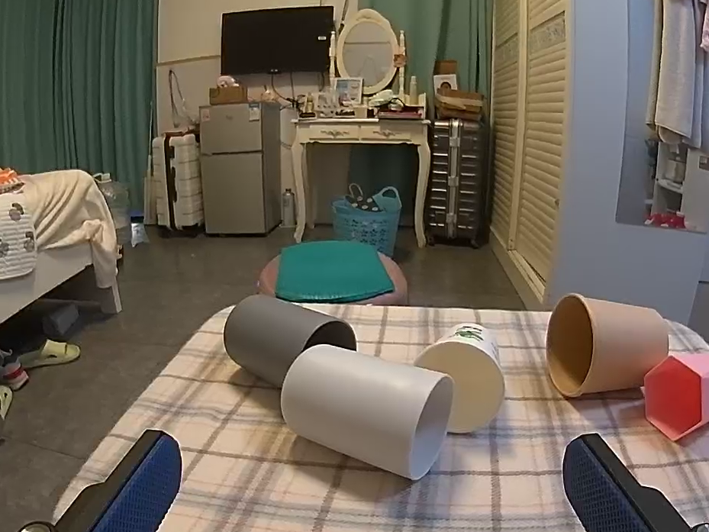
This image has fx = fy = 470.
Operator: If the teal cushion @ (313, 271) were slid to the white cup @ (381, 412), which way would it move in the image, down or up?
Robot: down
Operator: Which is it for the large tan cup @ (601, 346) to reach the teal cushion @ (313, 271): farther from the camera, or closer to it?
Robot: farther
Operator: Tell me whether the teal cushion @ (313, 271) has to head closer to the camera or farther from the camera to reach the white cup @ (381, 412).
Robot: closer
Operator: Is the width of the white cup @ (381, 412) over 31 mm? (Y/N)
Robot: Y
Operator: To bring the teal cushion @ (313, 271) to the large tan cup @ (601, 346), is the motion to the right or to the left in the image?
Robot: right
